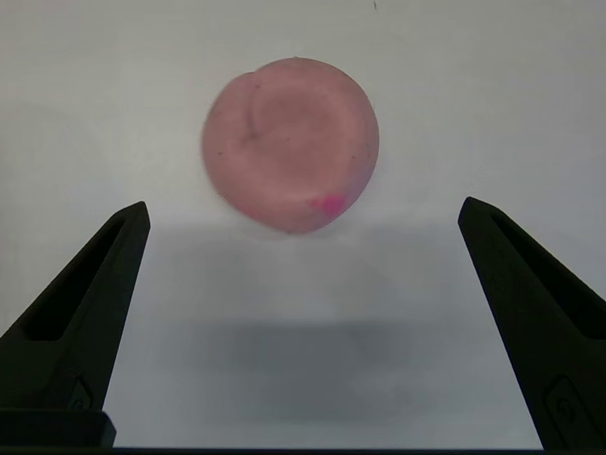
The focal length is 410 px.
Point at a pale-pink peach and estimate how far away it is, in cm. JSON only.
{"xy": [291, 138], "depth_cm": 17.8}
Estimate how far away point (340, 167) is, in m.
0.182
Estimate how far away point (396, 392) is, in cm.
23.0
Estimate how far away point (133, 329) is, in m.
0.224
